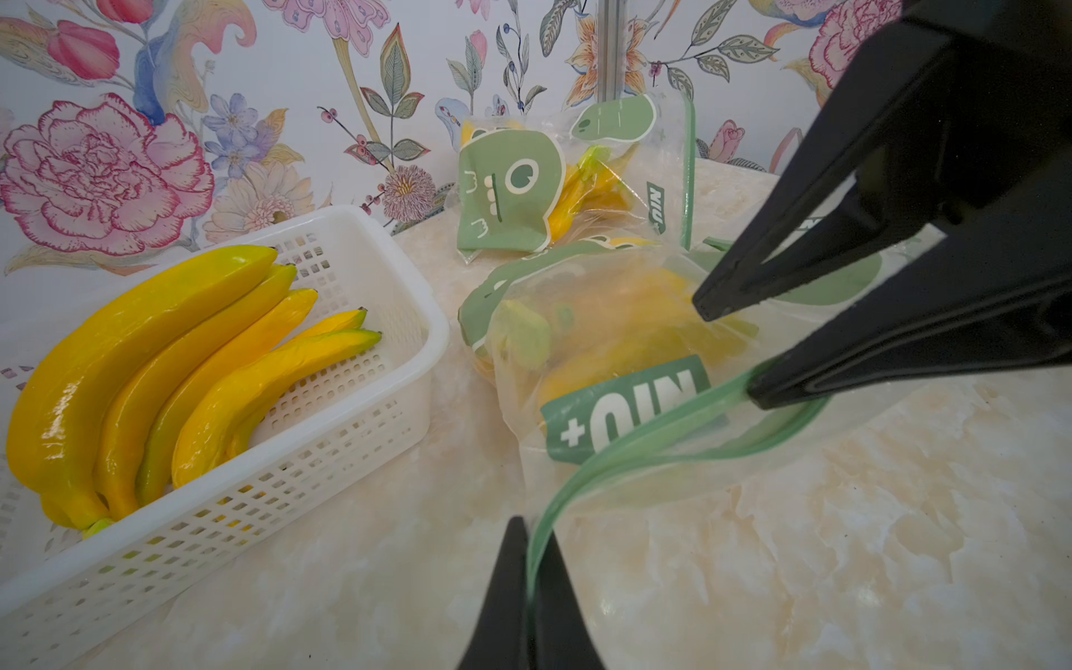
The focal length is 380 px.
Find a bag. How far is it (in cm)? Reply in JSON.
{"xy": [560, 173], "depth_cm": 42.0}
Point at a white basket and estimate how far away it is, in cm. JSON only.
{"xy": [348, 420], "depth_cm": 20.4}
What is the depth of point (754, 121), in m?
0.619
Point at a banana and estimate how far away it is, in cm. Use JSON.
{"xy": [128, 317], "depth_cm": 24.1}
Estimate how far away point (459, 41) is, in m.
0.538
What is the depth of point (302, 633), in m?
0.221
